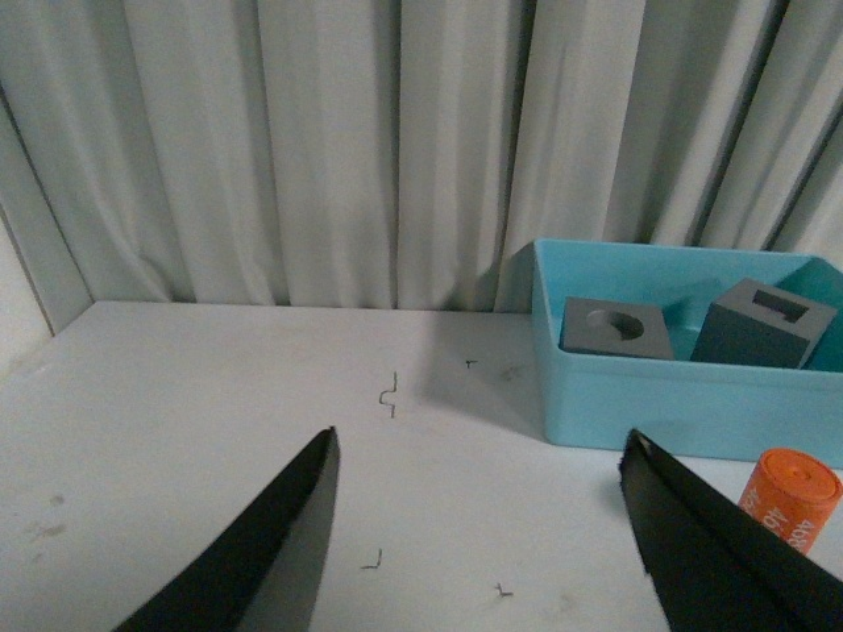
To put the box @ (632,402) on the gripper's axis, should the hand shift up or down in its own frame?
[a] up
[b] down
[b] down
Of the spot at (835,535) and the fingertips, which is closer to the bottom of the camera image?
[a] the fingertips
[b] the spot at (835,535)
[b] the spot at (835,535)
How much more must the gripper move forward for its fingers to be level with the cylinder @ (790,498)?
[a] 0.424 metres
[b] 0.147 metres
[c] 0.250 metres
[b] 0.147 metres
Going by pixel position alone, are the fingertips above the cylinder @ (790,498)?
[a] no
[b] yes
[b] yes
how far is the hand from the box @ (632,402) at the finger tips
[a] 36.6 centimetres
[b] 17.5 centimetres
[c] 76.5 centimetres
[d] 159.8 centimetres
[a] 36.6 centimetres
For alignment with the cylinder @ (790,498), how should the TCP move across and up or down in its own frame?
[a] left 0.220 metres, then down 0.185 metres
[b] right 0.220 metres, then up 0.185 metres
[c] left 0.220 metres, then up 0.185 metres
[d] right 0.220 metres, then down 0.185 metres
[d] right 0.220 metres, then down 0.185 metres
